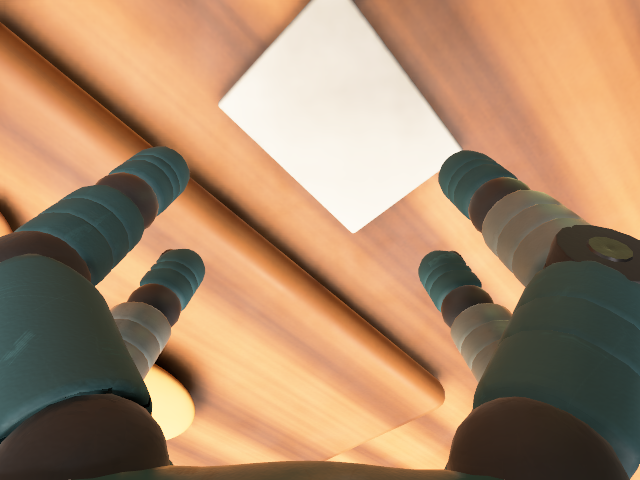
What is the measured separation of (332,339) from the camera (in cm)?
23.0

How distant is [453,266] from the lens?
0.416 feet

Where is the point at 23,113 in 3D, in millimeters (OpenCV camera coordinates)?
(-118, -50, 152)

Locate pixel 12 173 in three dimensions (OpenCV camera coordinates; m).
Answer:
(-0.134, -0.029, 0.167)

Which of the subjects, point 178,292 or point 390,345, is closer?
point 178,292

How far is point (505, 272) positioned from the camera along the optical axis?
23.3 centimetres

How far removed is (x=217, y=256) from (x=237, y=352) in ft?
0.244

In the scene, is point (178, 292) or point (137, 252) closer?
point (178, 292)

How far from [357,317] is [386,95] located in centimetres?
13.1

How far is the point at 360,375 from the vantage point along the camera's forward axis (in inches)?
9.87

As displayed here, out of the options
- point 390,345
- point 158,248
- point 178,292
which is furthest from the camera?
point 390,345

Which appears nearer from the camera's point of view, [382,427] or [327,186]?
[327,186]

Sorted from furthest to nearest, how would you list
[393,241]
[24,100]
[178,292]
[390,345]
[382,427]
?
1. [382,427]
2. [390,345]
3. [393,241]
4. [24,100]
5. [178,292]

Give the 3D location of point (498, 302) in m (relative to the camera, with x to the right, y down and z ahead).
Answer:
(0.115, 0.040, 0.247)

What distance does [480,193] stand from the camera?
97 mm

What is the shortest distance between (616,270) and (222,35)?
0.519 ft

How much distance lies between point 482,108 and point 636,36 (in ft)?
0.212

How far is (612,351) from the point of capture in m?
0.052

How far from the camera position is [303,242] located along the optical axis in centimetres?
21.9

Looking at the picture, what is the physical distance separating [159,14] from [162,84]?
0.027 metres

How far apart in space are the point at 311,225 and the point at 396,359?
0.109 metres

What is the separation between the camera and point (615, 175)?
197 mm

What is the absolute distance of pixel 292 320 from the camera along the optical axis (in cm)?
22.1
